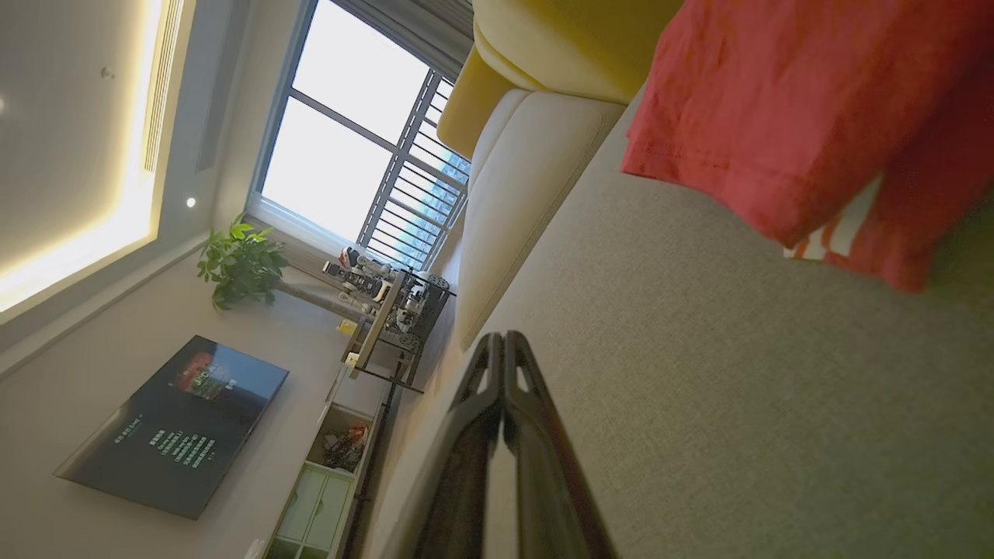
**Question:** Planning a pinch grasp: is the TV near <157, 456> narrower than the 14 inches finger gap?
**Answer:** No

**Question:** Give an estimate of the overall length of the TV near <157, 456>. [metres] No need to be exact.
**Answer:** 1.19 metres

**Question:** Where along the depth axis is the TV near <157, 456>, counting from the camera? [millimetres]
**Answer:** 2132 millimetres

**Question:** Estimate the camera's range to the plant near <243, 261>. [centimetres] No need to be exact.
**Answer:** 326 centimetres

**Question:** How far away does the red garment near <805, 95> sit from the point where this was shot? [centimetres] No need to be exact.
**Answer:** 12 centimetres

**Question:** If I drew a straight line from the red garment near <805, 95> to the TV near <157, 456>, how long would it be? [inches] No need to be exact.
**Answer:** 119 inches

